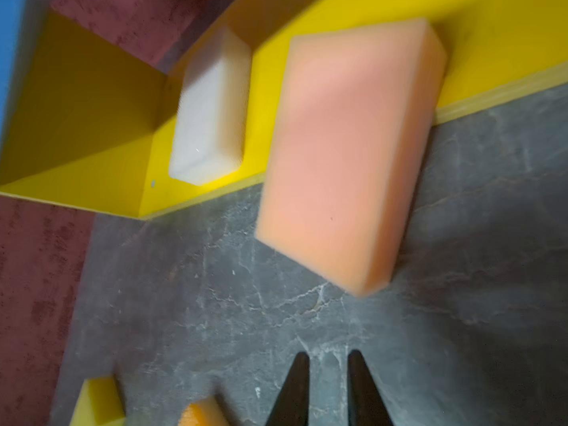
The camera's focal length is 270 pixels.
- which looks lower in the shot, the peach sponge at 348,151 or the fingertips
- In the shot, the fingertips appear lower than the peach sponge at 348,151.
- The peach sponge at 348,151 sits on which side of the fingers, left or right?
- Hmm, right.
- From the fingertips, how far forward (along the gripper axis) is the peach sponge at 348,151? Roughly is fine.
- 5 cm more.
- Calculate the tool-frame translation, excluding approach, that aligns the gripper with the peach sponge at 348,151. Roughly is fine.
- Move 1 cm to the right and 6 cm up.
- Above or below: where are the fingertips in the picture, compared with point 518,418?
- In the picture, the fingertips are above point 518,418.
